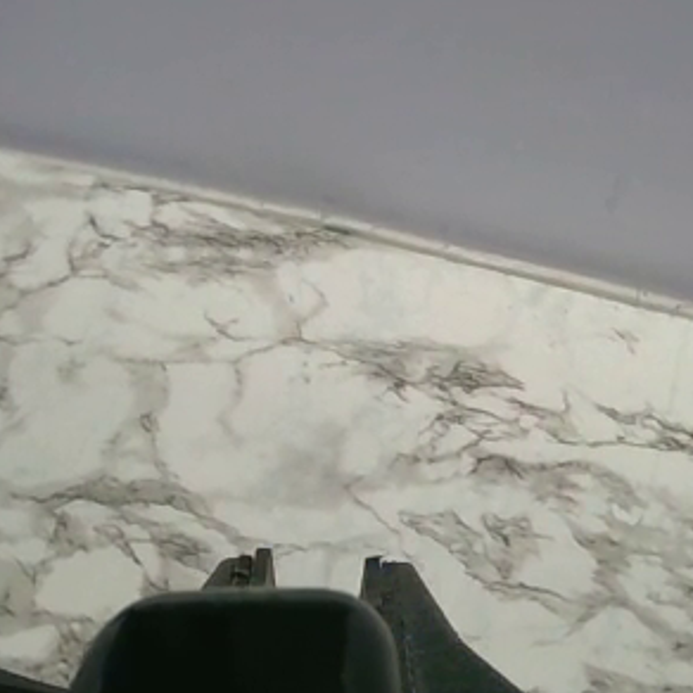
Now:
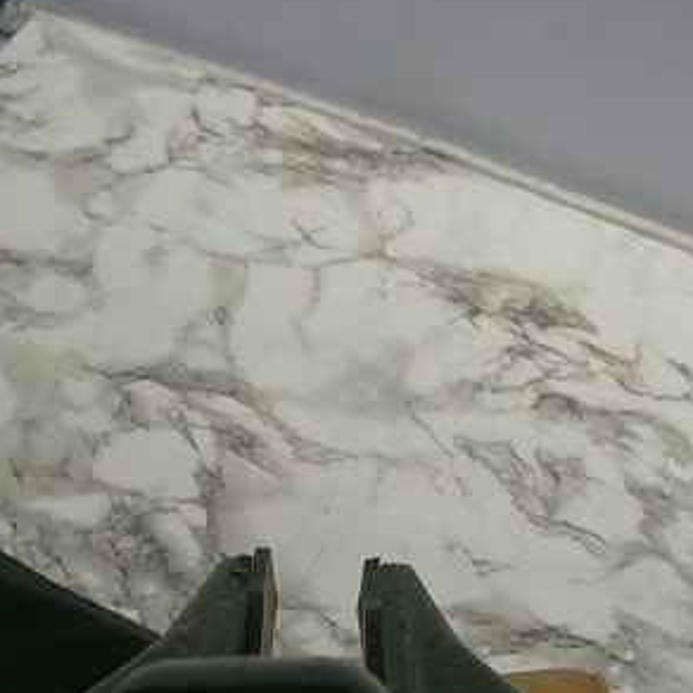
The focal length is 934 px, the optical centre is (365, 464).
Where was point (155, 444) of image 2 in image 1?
[96, 565]
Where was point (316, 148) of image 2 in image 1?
[219, 240]
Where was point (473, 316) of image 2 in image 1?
[399, 389]
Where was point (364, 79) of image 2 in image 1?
[257, 166]
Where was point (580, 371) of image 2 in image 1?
[512, 429]
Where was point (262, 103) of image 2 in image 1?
[158, 201]
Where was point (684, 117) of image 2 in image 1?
[575, 169]
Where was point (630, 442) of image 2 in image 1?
[572, 493]
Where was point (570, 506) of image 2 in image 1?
[524, 567]
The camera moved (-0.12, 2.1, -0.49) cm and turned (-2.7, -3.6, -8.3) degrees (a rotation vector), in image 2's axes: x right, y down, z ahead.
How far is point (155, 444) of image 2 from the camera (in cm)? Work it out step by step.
Match in image 1: (96, 565)
Lens distortion: small
Corrected for the turn = (96, 565) rotated by (2.7, 3.6, 8.3) degrees = (151, 485)
Disparity in y = 485 − 444 = 41 px
Pixels from centre = 485 − 464 = 21 px
Depth = (focal length × move down − pixels from centre × move ahead) ÷ disparity = (934 × 2.1 − 21 × (-0.49)) ÷ 41 = (1961.4 − (-10.29)) ÷ 41 = 1971.69 ÷ 41 = 48.1 cm
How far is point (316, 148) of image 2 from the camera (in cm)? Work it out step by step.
Match in image 1: (219, 240)
Lens distortion: small
Corrected for the turn = (219, 240) rotated by (2.7, 3.6, 8.3) degrees = (314, 180)
Disparity in y = 180 − 148 = 32 px
Pixels from centre = 180 − 464 = -284 px
Depth = (focal length × move down − pixels from centre × move ahead) ÷ disparity = (934 × 2.1 − (-284) × (-0.49)) ÷ 32 = (1961.4 − 139.16) ÷ 32 = 1822.24 ÷ 32 = 56.9 cm
